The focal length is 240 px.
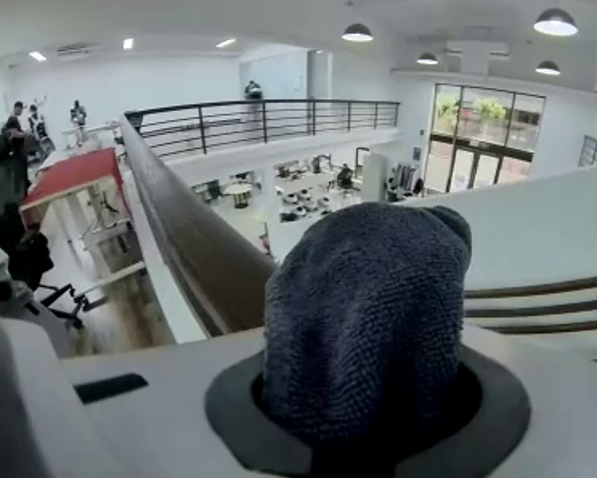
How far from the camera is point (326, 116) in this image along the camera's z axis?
5528mm

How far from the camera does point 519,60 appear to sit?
3.072 metres

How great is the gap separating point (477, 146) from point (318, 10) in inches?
228.25

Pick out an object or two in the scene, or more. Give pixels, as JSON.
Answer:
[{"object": "handrail", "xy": [196, 247]}, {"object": "cloth", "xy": [366, 311]}]

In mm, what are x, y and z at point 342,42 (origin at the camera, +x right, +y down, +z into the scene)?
(742, -4562, 4526)

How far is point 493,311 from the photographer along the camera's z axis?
1.348 metres

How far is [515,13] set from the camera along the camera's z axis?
6.081 ft

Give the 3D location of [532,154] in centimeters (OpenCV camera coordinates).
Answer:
(626.2, -218.8, 430.1)

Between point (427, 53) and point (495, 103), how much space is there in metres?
2.624

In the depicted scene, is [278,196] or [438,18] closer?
[438,18]

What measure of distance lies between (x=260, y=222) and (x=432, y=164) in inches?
241.32

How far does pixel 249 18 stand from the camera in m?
3.466

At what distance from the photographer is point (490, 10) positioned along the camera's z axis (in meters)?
2.113

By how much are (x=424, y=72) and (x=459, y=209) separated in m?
6.591

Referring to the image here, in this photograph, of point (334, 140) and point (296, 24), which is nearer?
point (296, 24)

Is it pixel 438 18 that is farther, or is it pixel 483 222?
pixel 438 18

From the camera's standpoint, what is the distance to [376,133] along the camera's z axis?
663.6 centimetres

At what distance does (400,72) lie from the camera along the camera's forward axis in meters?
5.904
